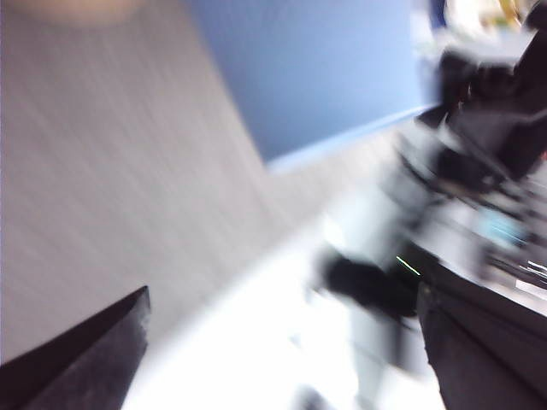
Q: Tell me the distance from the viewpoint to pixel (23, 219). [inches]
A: Approximately 7.5 inches.
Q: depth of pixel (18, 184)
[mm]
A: Approximately 187 millimetres.
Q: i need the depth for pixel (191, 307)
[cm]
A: Approximately 30.5 centimetres.
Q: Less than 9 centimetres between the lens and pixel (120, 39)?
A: No.
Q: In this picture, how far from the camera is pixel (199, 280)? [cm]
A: Approximately 30.9 centimetres.
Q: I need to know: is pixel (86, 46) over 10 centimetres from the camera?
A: Yes.
